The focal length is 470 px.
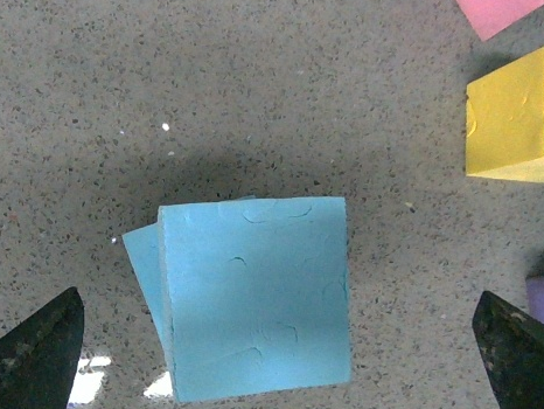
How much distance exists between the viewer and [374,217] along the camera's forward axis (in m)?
0.284

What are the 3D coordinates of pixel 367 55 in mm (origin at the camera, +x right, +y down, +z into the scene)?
(58, -92, 298)

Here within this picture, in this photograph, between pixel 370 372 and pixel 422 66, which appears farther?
pixel 422 66

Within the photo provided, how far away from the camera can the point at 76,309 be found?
0.306ft

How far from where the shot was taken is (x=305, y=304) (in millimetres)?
147

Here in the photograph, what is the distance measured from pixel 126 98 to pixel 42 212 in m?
0.076

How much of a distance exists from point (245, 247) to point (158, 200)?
121 mm

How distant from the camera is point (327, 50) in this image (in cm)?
29.1

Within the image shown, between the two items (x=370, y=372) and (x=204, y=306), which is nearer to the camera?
(x=204, y=306)

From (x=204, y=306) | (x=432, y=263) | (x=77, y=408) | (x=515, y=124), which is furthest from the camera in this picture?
(x=432, y=263)

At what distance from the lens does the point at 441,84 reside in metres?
0.310

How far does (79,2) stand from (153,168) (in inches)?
3.96

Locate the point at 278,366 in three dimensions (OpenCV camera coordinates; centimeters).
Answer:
(0.2, 5.0, 14.3)

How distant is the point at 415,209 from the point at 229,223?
7.05 inches

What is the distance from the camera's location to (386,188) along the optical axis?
0.949 feet

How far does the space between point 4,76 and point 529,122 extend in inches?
10.96

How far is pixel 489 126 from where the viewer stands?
0.287 meters

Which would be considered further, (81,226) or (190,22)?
(190,22)

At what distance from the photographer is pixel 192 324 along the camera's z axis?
13.6 cm

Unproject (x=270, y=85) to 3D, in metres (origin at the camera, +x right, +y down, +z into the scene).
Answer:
(-0.001, -0.069, 0.277)

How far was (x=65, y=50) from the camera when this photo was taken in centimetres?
24.7

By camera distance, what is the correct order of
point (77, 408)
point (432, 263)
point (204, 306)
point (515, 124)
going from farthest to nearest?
point (432, 263), point (515, 124), point (77, 408), point (204, 306)

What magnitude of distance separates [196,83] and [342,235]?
153mm
